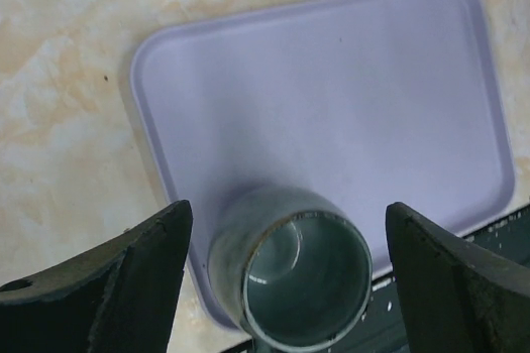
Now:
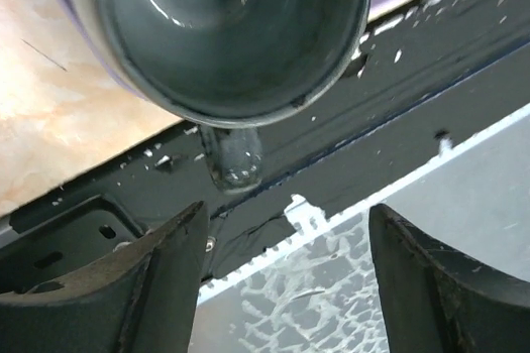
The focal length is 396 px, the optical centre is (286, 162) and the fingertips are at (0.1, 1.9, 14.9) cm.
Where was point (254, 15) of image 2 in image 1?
[298, 277]
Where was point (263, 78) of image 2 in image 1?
[303, 319]
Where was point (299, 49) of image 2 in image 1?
[327, 303]
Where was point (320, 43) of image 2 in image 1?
[342, 300]
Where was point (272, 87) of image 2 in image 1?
[311, 326]
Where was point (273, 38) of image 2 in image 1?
[309, 294]
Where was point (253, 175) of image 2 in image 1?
out of view
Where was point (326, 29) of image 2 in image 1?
[348, 294]
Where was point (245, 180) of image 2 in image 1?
out of view
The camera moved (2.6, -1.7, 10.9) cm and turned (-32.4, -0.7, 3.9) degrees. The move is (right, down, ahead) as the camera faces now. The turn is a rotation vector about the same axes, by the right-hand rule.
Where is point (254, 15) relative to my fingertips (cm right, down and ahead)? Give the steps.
Match in image 1: (298, 277)
Lens distortion: small
Without the rotation = (298, 277) rotated by (32.4, 0.7, -3.9) degrees = (303, 46)
Parallax in x = 303 - 254 = 49 px
Pixels from centre = 303 - 286 = 17 px
Depth = (focal length * move right - pixels from centre * move ahead) / parallax = (396 * 2.6 - 17 * 10.9) / 49 = (1029.6 - 185.3) / 49 = 844.3 / 49 = 17.2 cm
Right of the camera = (x - centre x) * depth / focal length = (254 - 286) * 17.2 / 396 = -1.4 cm
Down from the camera = (y - centre y) * depth / focal length = (15 - 162) * 17.2 / 396 = -6.4 cm
From the fingertips = (right, down, depth) - fingertips = (-1.4, -6.4, 17.2) - (0.1, 1.9, 14.9) = (-1.5, -8.3, 2.3) cm
If I closed now, would that point be between the fingertips? no
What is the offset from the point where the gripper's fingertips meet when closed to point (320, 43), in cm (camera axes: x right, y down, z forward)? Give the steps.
Match in image 1: (342, 300)
Lens distortion: small
Without the rotation = (342, 300) rotated by (32.4, 0.7, -3.9) degrees = (347, 65)
Parallax in x = 347 - 320 = 27 px
Pixels from centre = 347 - 286 = 61 px
Depth = (focal length * move right - pixels from centre * move ahead) / parallax = (396 * 2.6 - 61 * 10.9) / 27 = (1029.6 - 664.9) / 27 = 364.7 / 27 = 13.5 cm
Right of the camera = (x - centre x) * depth / focal length = (320 - 286) * 13.5 / 396 = 1.2 cm
Down from the camera = (y - centre y) * depth / focal length = (43 - 162) * 13.5 / 396 = -4.1 cm
From the fingertips = (right, down, depth) - fingertips = (1.2, -4.1, 13.5) - (0.1, 1.9, 14.9) = (1.1, -6.0, -1.4) cm
If I closed now, would that point be between the fingertips? no
